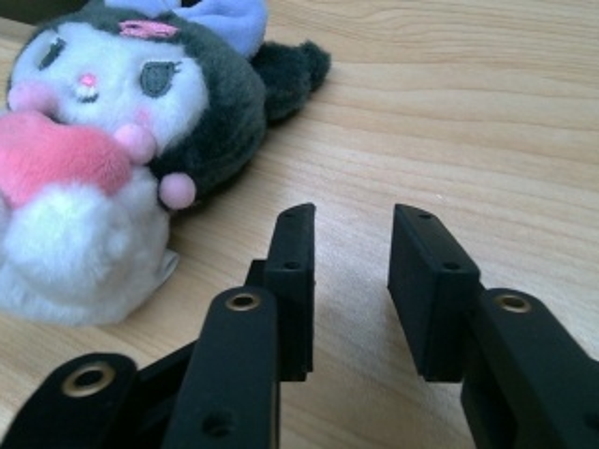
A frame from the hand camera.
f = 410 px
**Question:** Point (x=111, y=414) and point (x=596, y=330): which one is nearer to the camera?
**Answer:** point (x=111, y=414)

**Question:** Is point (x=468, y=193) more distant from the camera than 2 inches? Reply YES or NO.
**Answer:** YES

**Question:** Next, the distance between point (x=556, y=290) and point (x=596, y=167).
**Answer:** 2 inches

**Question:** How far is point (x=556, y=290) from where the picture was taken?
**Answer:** 4 inches

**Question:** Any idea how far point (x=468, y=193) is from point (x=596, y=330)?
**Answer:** 2 inches

